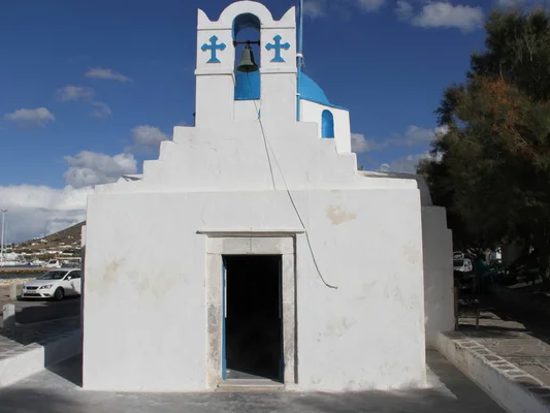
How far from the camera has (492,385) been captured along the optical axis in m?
6.93

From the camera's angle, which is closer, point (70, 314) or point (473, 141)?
point (473, 141)

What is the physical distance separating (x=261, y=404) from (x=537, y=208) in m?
6.48

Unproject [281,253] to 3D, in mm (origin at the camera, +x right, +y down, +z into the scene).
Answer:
(85, 642, 7254)

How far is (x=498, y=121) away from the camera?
371 inches

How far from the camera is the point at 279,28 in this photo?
768cm

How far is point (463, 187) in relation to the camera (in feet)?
36.3

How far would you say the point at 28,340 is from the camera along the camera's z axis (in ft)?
32.9

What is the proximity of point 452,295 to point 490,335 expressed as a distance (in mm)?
1035

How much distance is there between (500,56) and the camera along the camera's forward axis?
1209 cm

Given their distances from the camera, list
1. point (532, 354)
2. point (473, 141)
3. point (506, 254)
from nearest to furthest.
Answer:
point (532, 354) → point (473, 141) → point (506, 254)

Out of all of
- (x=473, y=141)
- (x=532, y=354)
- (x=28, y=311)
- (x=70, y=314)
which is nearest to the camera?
(x=532, y=354)

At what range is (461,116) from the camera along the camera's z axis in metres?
10.6

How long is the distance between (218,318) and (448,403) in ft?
10.3

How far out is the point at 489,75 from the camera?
1270 cm

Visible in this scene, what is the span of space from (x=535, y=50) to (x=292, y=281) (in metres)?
6.80

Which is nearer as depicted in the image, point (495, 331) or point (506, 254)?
point (495, 331)

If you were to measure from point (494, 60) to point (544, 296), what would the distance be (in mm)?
6529

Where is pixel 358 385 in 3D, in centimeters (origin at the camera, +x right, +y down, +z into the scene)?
(111, 238, 707)

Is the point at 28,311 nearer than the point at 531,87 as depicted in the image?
No

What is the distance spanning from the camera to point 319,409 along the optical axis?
251 inches

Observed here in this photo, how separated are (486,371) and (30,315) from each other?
11233 millimetres

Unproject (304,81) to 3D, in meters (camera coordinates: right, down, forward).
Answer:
(0.71, -2.99, 12.66)
